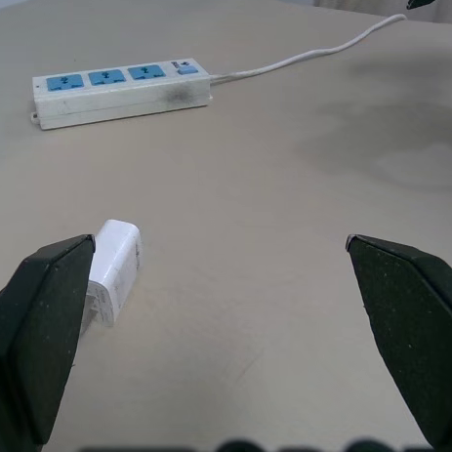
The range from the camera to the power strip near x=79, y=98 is 36.0 cm.
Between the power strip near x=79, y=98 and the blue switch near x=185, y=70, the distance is 11.2 cm.
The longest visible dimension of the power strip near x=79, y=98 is 17.1 cm.
